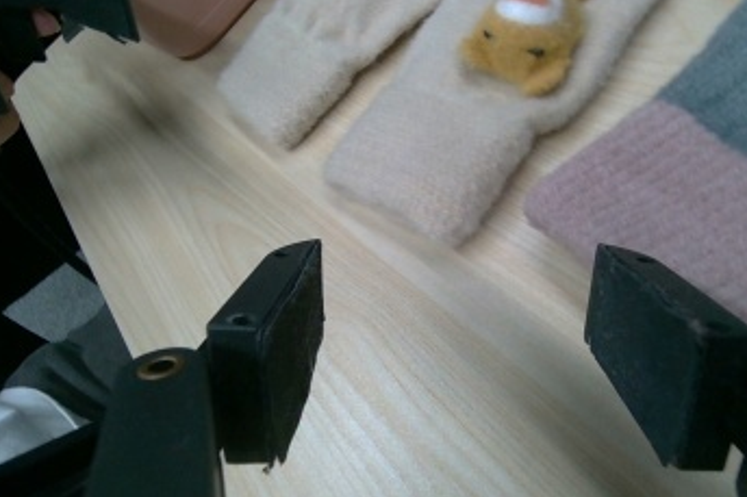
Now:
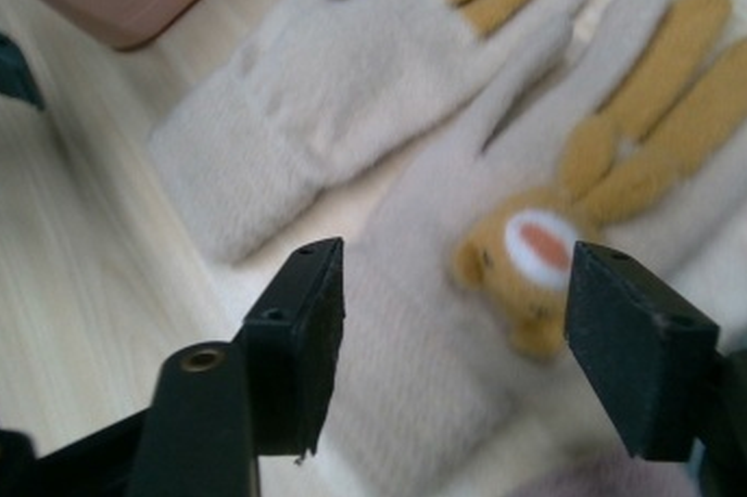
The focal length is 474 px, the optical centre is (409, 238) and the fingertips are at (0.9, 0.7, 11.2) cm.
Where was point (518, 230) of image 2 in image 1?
out of view
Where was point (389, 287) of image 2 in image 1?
[416, 95]
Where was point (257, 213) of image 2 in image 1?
[307, 93]
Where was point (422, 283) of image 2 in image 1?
[442, 81]
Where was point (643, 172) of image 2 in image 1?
out of view
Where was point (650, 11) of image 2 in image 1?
out of view
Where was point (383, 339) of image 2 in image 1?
[418, 124]
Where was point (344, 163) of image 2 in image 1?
[370, 44]
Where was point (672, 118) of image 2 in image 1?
out of view
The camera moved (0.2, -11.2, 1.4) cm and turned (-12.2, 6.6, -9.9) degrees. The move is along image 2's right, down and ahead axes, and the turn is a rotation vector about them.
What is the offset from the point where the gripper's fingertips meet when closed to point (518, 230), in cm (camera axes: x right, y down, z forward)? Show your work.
Same point in image 1: out of view, so can't triangulate
Estimated depth ~ 13.4 cm
Right of the camera = (x - centre x) * depth / focal length = (518 - 409) * 13.4 / 474 = 3.1 cm
Down from the camera = (y - centre y) * depth / focal length = (230 - 238) * 13.4 / 474 = -0.2 cm
Offset = (right, down, depth) - fingertips = (3.1, -0.2, 13.4) - (0.9, 0.7, 11.2) = (2.2, -0.9, 2.2) cm
Would closing now pinch that exact spot? no
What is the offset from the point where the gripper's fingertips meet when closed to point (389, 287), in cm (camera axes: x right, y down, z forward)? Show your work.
Same point in image 1: (416, 95)
Lens distortion: small
With the camera's turn undone = (416, 95) rotated by (12.2, -6.6, 9.9) degrees = (396, -26)
Shift in y = -26 - 287 = -313 px
Pixels from centre = -26 - 238 = -264 px
Depth = (focal length * move down - pixels from centre * move ahead) / shift = (474 * (-11.2) - (-264) * 1.4) / (-313) = (-5308.8 - (-369.6)) / (-313) = -4939.2 / (-313) = 15.8 cm
Right of the camera = (x - centre x) * depth / focal length = (389 - 409) * 15.8 / 474 = -0.7 cm
Down from the camera = (y - centre y) * depth / focal length = (287 - 238) * 15.8 / 474 = 1.6 cm
Offset = (right, down, depth) - fingertips = (-0.7, 1.6, 15.8) - (0.9, 0.7, 11.2) = (-1.6, 0.9, 4.6) cm
Would closing now pinch that exact spot? no
